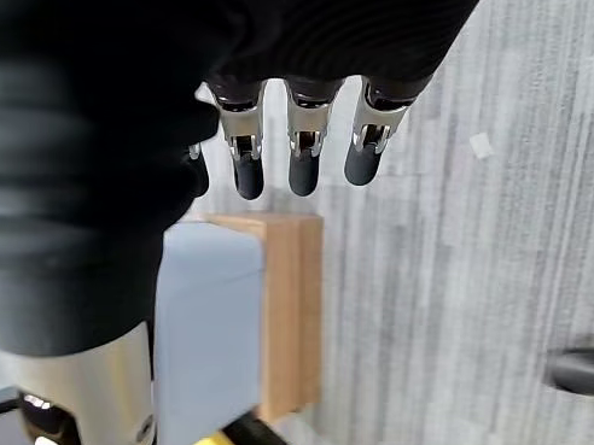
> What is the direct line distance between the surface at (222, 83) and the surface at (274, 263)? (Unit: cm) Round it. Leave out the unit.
58
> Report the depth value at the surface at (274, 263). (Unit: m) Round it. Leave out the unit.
0.66
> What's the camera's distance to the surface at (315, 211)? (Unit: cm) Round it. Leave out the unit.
68
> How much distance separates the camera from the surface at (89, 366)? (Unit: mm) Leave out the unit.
61
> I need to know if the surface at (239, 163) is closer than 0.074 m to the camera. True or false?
False.
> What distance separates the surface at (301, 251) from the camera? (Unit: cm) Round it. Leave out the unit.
68
